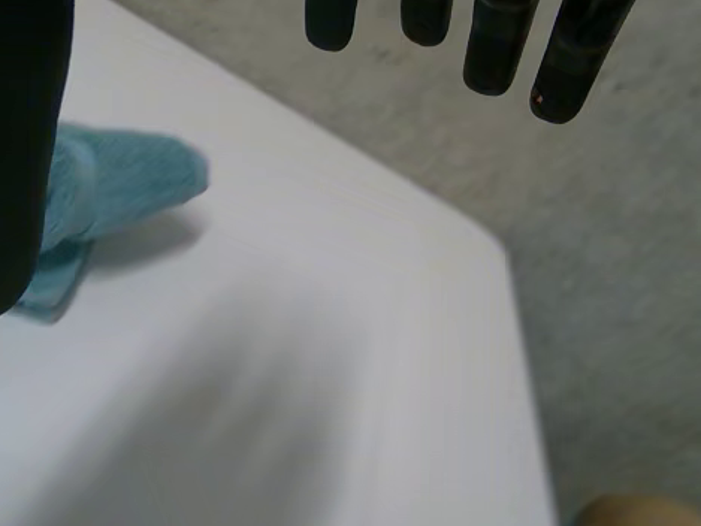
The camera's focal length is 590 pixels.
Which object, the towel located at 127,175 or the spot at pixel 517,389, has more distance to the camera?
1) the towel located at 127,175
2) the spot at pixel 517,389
2) the spot at pixel 517,389

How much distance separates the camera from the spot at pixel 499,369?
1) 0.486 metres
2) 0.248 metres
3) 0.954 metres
1) 0.486 metres

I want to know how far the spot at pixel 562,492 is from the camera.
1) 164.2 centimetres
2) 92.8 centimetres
2) 92.8 centimetres

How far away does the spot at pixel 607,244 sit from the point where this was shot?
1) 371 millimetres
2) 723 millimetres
2) 723 millimetres

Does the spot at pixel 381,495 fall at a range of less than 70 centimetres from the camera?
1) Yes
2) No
1) Yes

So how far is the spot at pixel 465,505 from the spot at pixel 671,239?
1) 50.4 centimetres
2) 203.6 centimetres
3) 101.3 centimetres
1) 50.4 centimetres

